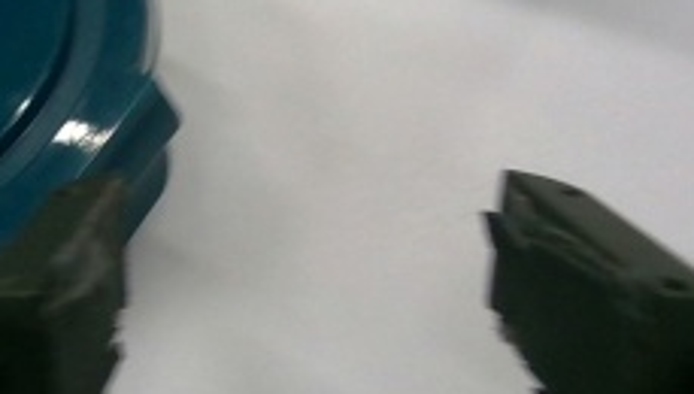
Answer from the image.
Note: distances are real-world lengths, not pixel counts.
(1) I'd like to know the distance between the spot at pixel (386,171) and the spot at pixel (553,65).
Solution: 6.6 cm
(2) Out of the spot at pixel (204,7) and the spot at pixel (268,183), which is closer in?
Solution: the spot at pixel (268,183)
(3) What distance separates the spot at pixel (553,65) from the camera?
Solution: 22.5 cm
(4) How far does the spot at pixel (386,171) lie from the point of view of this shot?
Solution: 21.0 cm
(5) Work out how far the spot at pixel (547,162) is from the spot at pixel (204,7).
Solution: 13.5 cm
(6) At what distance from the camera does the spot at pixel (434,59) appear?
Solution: 22.8 cm
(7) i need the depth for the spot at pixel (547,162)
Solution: 20.8 cm
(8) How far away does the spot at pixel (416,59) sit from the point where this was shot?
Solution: 22.9 cm
